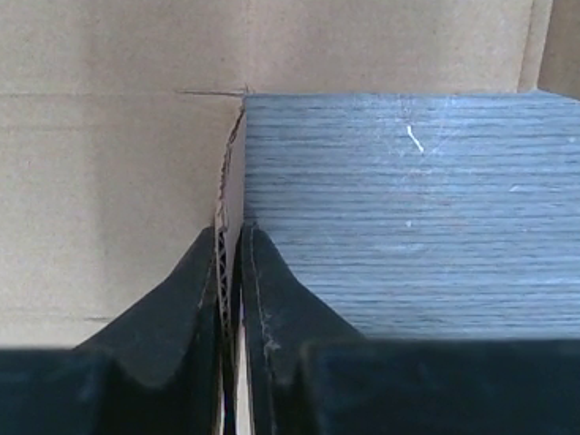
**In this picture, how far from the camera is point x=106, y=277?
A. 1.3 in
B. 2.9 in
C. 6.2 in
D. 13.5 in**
C.

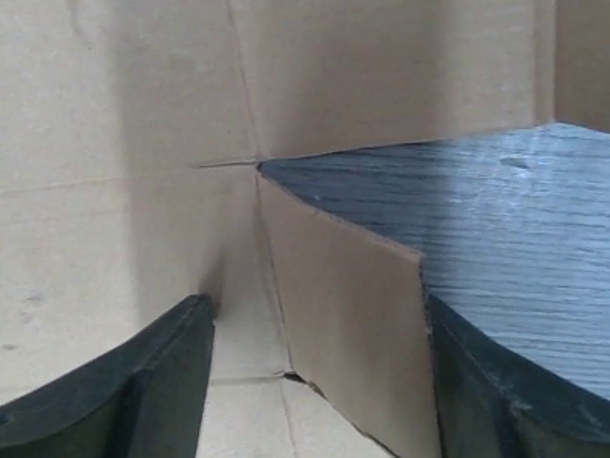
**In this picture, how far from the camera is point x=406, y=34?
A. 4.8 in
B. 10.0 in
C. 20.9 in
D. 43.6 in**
A.

